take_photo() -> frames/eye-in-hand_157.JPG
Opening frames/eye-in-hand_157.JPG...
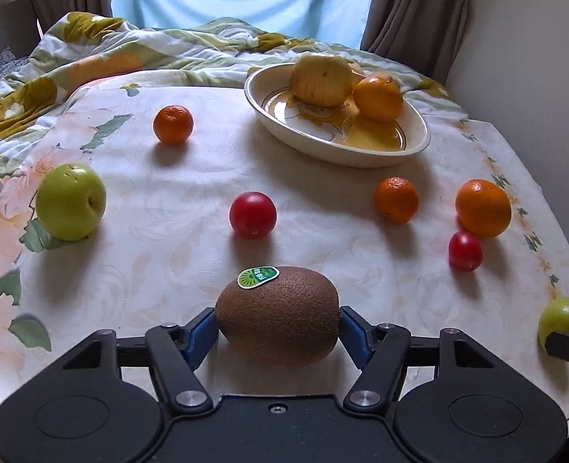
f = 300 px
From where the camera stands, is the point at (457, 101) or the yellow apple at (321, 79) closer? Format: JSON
{"value": "yellow apple at (321, 79)"}
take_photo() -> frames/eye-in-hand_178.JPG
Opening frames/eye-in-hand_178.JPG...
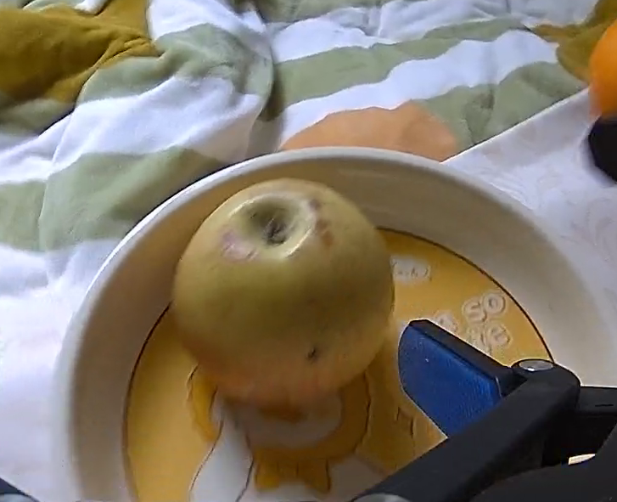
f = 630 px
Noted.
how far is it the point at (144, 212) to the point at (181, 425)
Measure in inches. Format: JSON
{"value_in": 9.5}
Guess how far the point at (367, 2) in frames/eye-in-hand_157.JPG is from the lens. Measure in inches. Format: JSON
{"value_in": 44.3}
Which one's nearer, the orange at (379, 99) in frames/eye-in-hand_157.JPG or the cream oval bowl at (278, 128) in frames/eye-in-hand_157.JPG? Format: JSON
{"value": "cream oval bowl"}
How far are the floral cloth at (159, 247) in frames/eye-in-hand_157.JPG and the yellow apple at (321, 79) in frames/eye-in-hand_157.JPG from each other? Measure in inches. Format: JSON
{"value_in": 9.0}
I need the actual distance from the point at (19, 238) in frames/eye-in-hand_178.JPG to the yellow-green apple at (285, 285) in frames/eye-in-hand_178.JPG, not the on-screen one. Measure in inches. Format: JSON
{"value_in": 12.9}
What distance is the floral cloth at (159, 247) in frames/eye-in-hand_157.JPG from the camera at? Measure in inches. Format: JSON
{"value_in": 7.2}
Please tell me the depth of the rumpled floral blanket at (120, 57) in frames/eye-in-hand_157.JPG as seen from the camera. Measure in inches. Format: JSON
{"value_in": 25.8}
